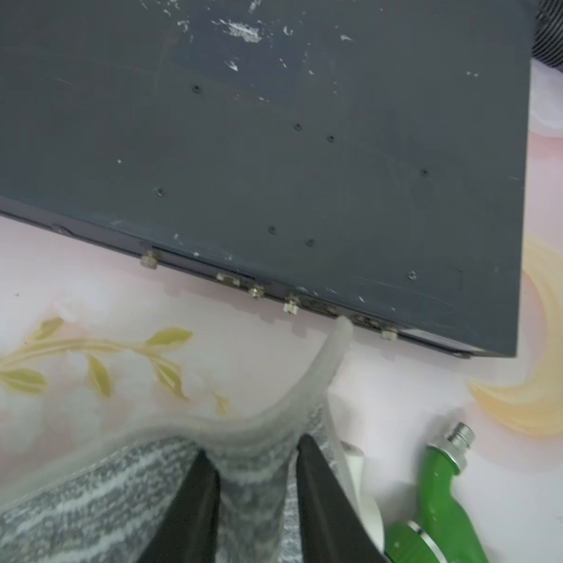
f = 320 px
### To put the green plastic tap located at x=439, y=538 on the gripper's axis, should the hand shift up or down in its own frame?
It's down in the gripper's frame.

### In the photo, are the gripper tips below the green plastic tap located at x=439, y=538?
No.

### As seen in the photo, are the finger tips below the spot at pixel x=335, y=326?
Yes.

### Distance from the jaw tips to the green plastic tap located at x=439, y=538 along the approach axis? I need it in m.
About 0.043 m, forward only.

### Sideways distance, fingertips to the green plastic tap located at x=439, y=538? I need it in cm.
Best guess: 11.1 cm to the right.

